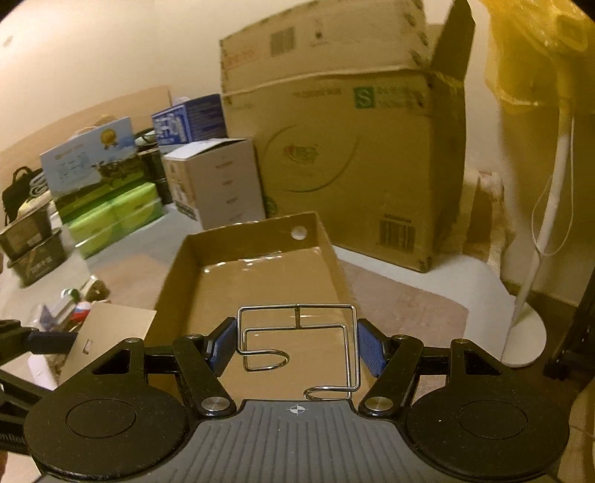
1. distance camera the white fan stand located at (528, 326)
68.9 cm
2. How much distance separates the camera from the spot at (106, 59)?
114.9 cm
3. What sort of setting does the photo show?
A cluttered indoor tabletop
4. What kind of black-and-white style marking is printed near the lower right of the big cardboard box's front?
A barcode
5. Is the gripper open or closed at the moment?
Closed on a bent wire object
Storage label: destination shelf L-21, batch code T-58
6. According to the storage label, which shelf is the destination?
The destination is shelf L-21.
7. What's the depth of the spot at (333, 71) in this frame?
29.5 cm
